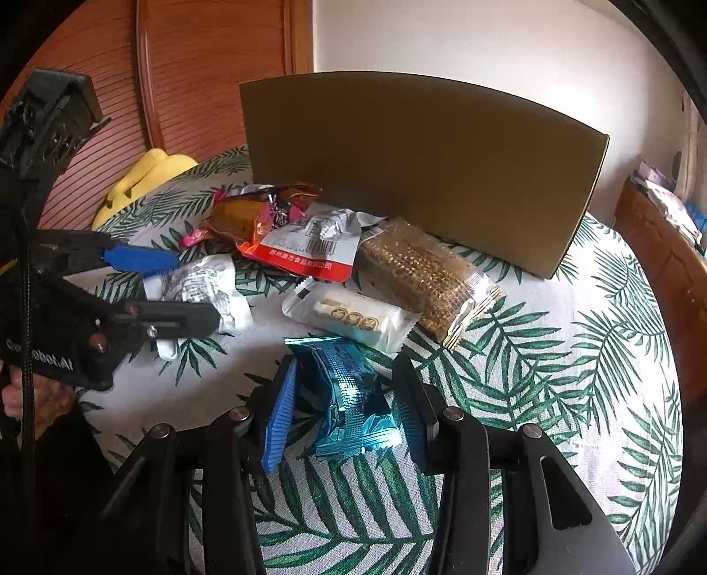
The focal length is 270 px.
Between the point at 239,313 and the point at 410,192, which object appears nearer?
the point at 239,313

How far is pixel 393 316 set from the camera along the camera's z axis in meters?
0.130

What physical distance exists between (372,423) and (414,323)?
5.6cm

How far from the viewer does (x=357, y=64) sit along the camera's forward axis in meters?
1.514

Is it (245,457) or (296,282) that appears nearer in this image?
(245,457)

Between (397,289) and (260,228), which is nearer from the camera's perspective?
(397,289)

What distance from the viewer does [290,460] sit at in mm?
96

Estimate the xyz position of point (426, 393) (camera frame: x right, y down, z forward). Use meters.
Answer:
(0.027, 0.035, 0.087)

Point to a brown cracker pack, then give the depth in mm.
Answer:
[416, 270], 148 mm

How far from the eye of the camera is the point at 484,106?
11.8 cm

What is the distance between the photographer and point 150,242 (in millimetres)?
212

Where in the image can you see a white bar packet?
(354, 316)

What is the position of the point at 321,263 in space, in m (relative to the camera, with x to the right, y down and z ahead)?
(-0.015, -0.018, 0.163)

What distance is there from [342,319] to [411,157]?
4.87 inches

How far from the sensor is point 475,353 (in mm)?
132

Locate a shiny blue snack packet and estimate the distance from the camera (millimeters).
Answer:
[349,394], 99 millimeters

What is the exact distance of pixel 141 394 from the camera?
4.32 inches

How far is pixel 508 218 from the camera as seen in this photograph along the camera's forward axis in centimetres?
16.0

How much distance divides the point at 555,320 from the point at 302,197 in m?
0.213

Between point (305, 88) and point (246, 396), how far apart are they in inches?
8.35

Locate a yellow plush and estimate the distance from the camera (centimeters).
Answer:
(142, 182), 51.8 centimeters
